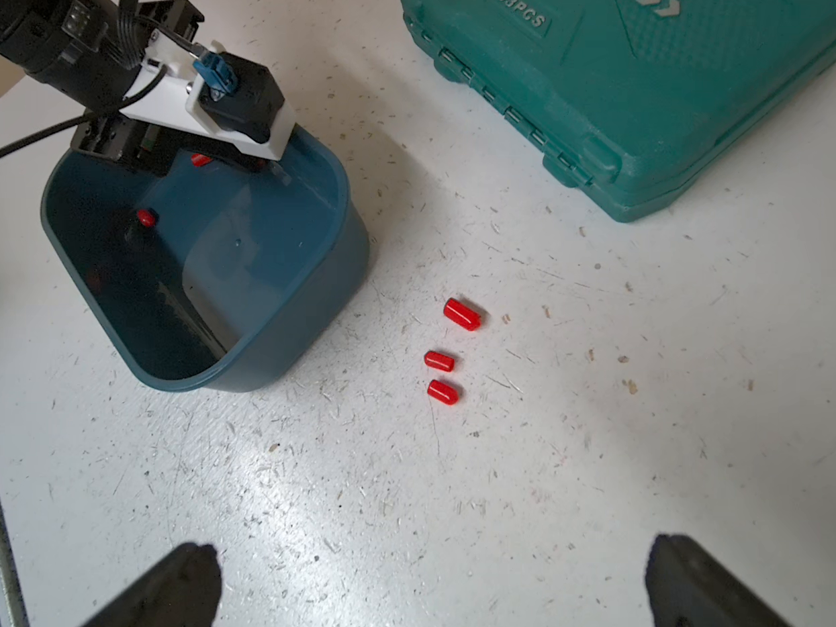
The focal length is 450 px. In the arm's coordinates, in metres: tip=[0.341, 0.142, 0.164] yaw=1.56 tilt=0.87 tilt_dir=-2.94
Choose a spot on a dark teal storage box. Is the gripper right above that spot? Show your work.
Dark teal storage box: pixel (213, 295)
Where the gripper would land: (497, 532)
Gap right in the image ≈ -0.204 m
Gap up in the image ≈ 0.149 m
Image right, in the arm's axes = (cos(yaw), sin(yaw)) = (cos(1.56), sin(1.56)) = (0.011, 1.000)
Image up, in the arm's axes = (-sin(yaw), cos(yaw)) = (-1.000, 0.011)
Move = gap right × image right + gap up × image up = -0.204 × (0.011, 1.000) + 0.149 × (-1.000, 0.011) = (-0.151, -0.202) m
New position = tip + move = (0.341, 0.142) + (-0.151, -0.202) = (0.190, -0.060) m
Length of the move = √((-0.151)² + (-0.202)²) = 0.252 m
Lined up (within 0.02 m)? 0.252 ≥ 0.02, so no
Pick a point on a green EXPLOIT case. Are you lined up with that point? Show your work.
Green EXPLOIT case: pixel (634, 37)
Where the gripper would land: (497, 532)
Gap right in the image ≈ 0.093 m
Gap up in the image ≈ 0.238 m
Image right, in the arm's axes = (cos(yaw), sin(yaw)) = (cos(1.56), sin(1.56)) = (0.011, 1.000)
Image up, in the arm's axes = (-sin(yaw), cos(yaw)) = (-1.000, 0.011)
Move = gap right × image right + gap up × image up = 0.093 × (0.011, 1.000) + 0.238 × (-1.000, 0.011) = (-0.237, 0.096) m
New position = tip + move = (0.341, 0.142) + (-0.237, 0.096) = (0.104, 0.238) m
Length of the move = √((-0.237)² + 0.096²) = 0.256 m
Lined up (within 0.02 m)? 0.256 ≥ 0.02, so no
